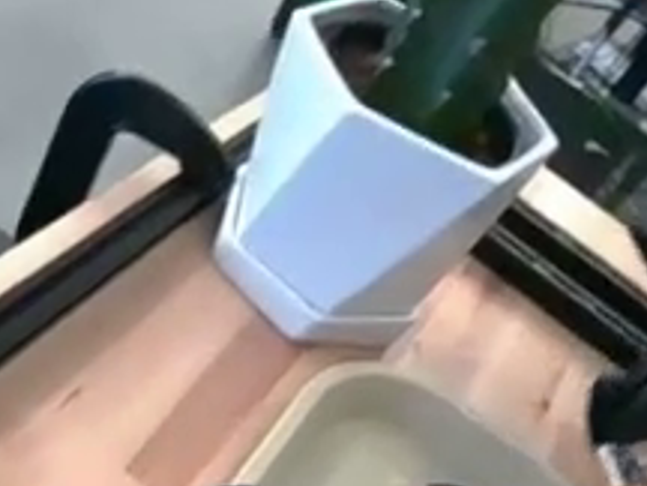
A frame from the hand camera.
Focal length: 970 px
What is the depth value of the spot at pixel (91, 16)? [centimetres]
241

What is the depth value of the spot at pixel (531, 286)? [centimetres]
67

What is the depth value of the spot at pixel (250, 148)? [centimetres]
60

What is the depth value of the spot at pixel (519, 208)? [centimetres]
72

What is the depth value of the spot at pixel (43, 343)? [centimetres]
44

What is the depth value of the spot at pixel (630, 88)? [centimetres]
301

